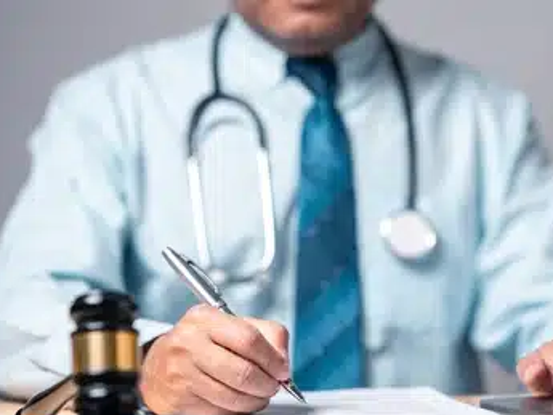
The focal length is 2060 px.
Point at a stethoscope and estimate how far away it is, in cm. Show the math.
Position in the image: (391, 228)
Opposite edges: (189, 157), (433, 228)
Apparent span = √((433 - 189)² + (228 - 157)²) = 254 px
Physical span ≈ 23.3 cm
Depth = focal length × physical span / apparent span = 2060 × 23.3 / 254 = 189.0 cm
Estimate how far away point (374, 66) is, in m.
1.982
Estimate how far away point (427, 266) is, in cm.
191.2
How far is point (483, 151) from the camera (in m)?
1.987
